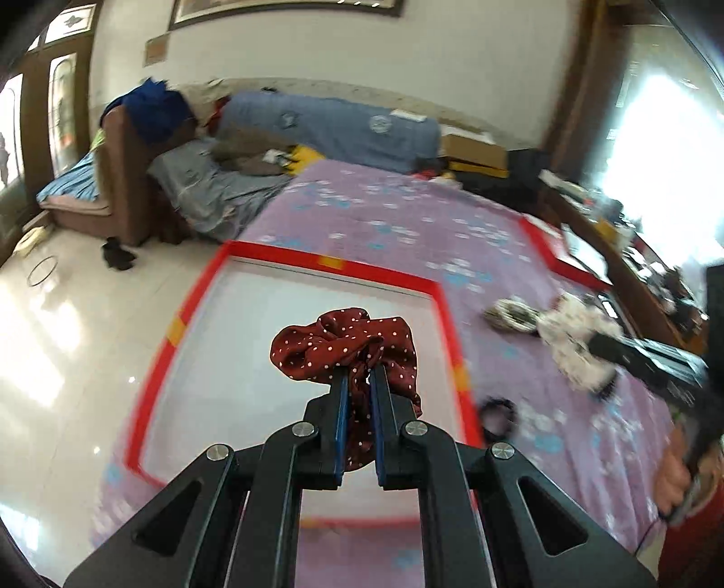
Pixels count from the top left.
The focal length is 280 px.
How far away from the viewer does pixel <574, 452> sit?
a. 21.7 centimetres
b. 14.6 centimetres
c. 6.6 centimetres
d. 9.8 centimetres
a
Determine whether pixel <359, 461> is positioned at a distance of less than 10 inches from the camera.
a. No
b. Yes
b
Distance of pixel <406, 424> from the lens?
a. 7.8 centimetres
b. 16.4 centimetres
a
